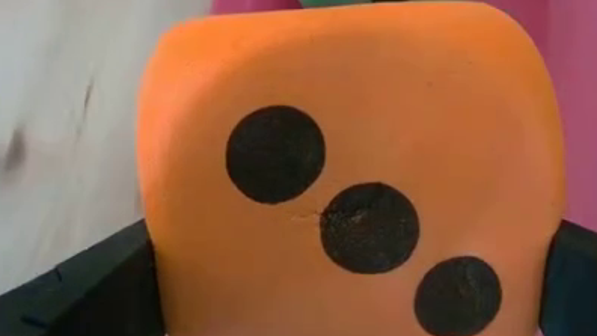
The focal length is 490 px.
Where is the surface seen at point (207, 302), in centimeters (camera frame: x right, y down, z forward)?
(-1.6, 2.4, 8.9)

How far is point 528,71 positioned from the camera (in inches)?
3.19

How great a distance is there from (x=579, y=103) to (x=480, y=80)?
194 millimetres

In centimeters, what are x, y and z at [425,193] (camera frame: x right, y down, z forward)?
(2.2, 0.4, 8.4)

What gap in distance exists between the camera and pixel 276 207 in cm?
8.4

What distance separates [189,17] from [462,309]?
0.207 m

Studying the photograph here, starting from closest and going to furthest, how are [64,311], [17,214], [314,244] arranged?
[64,311] → [314,244] → [17,214]

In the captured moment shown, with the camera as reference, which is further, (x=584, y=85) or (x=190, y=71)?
(x=584, y=85)

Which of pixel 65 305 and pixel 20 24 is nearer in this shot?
pixel 65 305

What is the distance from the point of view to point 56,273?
0.242 ft

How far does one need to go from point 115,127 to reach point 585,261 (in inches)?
8.46

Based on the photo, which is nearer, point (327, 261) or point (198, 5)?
point (327, 261)

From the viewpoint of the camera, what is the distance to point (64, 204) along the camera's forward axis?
0.780ft

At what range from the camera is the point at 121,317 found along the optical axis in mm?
78

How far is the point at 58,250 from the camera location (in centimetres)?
23.6

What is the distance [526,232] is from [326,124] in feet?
0.133

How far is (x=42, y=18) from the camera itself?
24.1 cm

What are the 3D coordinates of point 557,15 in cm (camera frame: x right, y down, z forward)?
(14.2, -8.4, 26.0)

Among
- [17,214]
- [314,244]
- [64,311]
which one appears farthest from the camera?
[17,214]

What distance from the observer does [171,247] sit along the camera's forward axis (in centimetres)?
8.6

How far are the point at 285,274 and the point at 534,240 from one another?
0.146 feet

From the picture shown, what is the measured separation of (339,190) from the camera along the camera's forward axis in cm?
8.3

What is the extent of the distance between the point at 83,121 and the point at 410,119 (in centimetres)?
20.3
